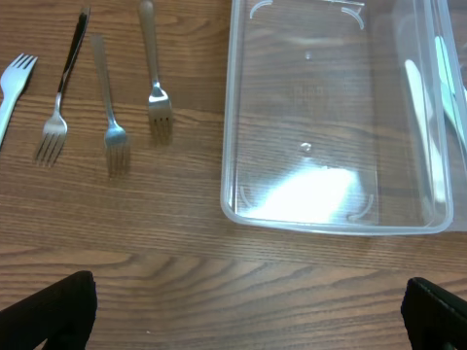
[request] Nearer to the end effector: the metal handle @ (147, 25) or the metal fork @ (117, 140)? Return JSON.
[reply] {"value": "metal fork"}
